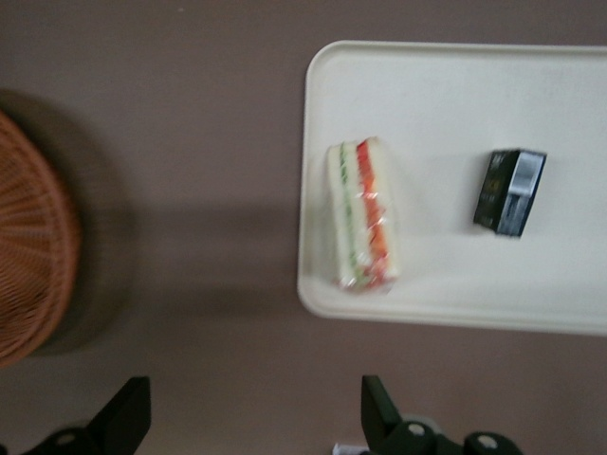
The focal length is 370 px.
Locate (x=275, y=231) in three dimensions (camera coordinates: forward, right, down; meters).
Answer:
(0.379, -0.032, -0.001)

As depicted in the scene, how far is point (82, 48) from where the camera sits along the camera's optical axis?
35.9 centimetres

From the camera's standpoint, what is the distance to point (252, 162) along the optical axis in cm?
36.8

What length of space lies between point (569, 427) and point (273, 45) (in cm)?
50.0

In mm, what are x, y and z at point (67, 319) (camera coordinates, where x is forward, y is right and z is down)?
(414, -270, 99)

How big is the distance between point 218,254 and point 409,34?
283mm

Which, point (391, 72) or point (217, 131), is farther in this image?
point (217, 131)

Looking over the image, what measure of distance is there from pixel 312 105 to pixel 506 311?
0.937 ft

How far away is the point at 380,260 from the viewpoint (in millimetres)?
285

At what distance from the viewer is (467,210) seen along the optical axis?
36.0 centimetres

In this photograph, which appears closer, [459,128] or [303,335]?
[459,128]

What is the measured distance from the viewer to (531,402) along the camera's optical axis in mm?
392

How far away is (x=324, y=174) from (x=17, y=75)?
0.324 meters

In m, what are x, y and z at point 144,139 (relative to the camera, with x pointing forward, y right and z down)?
(0.372, -0.164, -0.094)

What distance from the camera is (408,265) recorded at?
37.4cm

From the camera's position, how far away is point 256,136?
1.192ft

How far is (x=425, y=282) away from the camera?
376 mm

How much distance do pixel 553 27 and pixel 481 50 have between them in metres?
0.064

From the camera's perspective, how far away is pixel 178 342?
16.14 inches

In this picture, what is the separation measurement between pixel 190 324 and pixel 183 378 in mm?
67

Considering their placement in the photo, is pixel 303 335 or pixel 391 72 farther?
pixel 303 335
